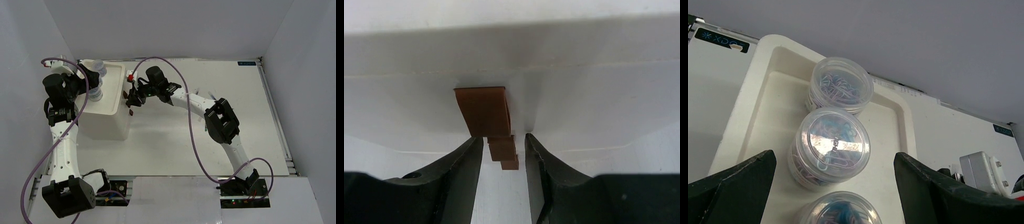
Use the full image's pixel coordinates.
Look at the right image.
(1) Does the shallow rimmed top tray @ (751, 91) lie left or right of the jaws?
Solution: Left.
